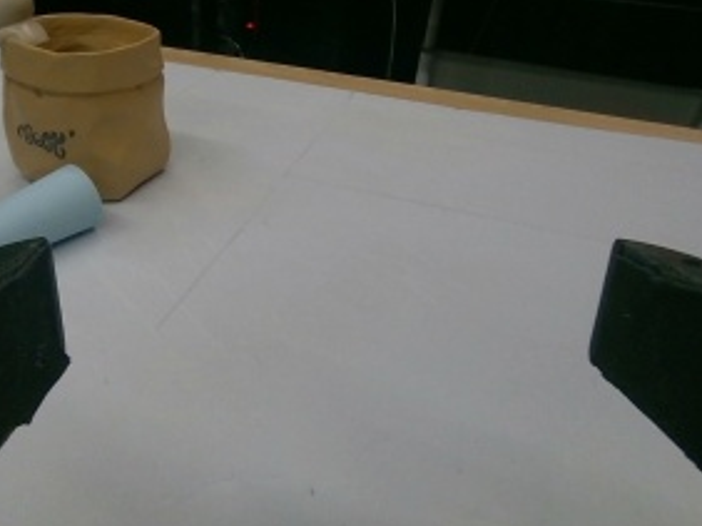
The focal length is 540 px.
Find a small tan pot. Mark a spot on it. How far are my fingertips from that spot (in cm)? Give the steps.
Where the fingertips would meet: at (323, 273), depth: about 11.2 cm
Small tan pot: at (83, 100), depth: about 24.8 cm
Ahead = object depth - fingertip depth = 24.8 - 11.2 = 13.6 cm
Right of the fingertips: about -9.9 cm
Down from the fingertips: about -7.1 cm
Total distance = sqrt(ahead^2 + right^2 + down^2) = sqrt(13.6^2 + (-9.9)^2 + (-7.1)^2) = 18.3 cm
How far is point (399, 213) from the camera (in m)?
0.28
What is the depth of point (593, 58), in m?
1.47
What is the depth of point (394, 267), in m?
0.24
